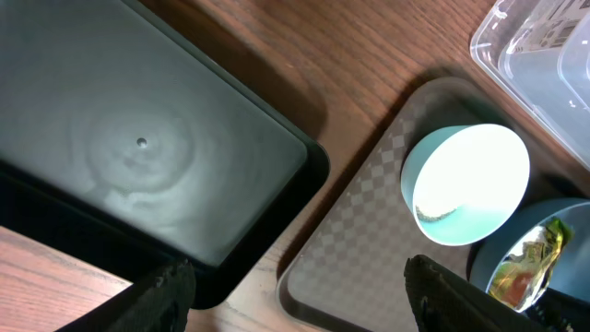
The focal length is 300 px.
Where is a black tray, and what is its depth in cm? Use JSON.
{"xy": [160, 171], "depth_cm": 26.2}
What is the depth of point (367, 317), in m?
0.37
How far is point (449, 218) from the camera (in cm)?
31.8
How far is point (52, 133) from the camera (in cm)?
23.5
